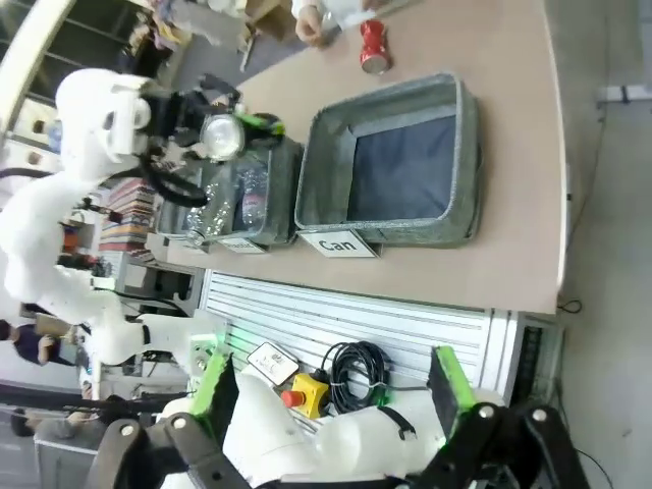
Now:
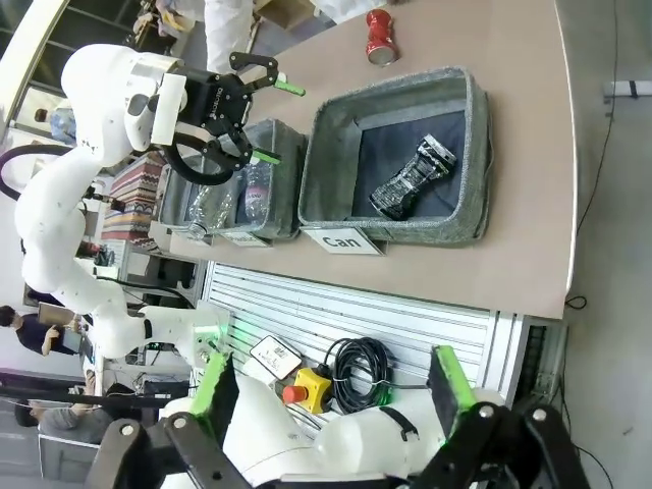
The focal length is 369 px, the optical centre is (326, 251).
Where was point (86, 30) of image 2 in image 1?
[83, 41]
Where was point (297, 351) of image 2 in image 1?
[295, 357]
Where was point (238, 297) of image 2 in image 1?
[235, 306]
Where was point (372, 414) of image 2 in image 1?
[370, 413]
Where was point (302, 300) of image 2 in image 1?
[298, 306]
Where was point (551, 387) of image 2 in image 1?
[548, 391]
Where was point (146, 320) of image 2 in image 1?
[144, 326]
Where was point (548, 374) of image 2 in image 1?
[545, 377]
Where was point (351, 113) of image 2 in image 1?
[346, 121]
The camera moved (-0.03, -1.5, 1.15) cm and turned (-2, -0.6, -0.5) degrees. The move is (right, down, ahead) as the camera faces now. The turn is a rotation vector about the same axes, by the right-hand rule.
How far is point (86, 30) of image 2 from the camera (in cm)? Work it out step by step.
In image 1: (83, 41)
Lens distortion: too large to triangulate
Depth by eye ≈ 420.9 cm
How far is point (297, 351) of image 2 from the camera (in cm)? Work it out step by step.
In image 1: (295, 357)
Lens distortion: small
With the camera's turn undone = (295, 357) rotated by (2, 0.6, 0.5) degrees = (298, 343)
Shift in y = 343 - 351 = -8 px, too small to triangulate
Depth by eye ≈ 86.1 cm
